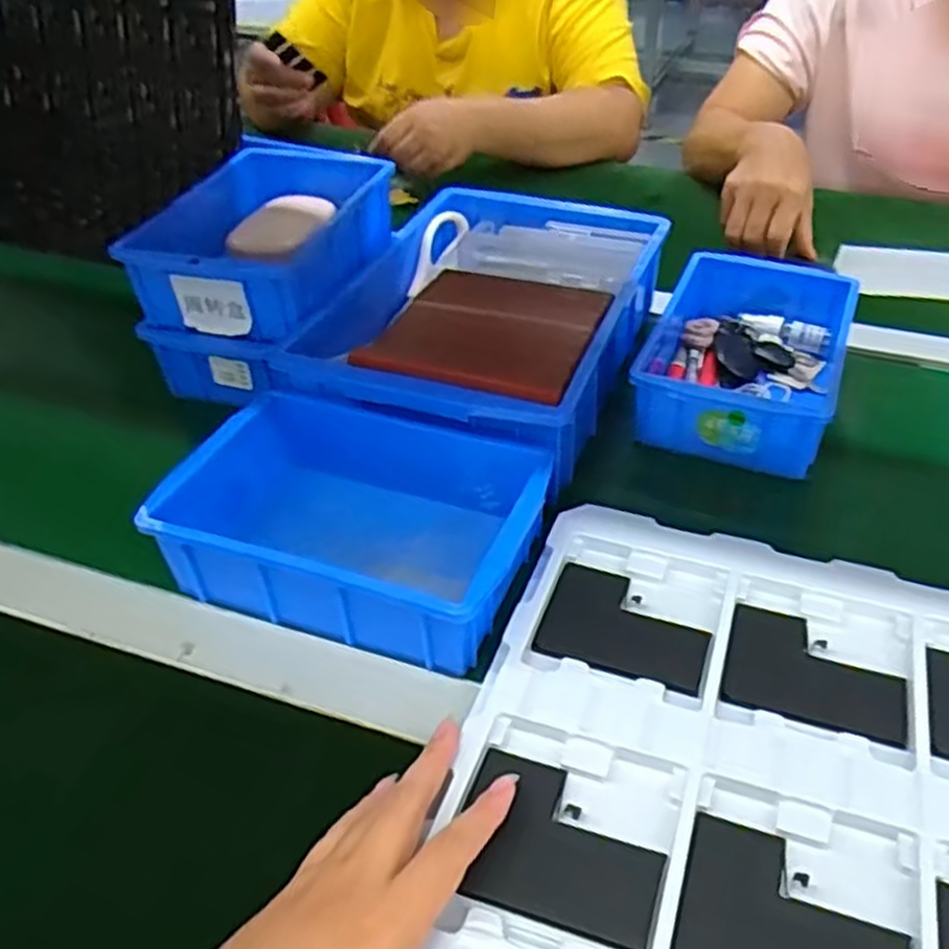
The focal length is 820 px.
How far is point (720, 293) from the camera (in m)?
0.59
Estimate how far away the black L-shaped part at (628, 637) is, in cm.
45.1
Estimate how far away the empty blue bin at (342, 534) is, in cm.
48.9
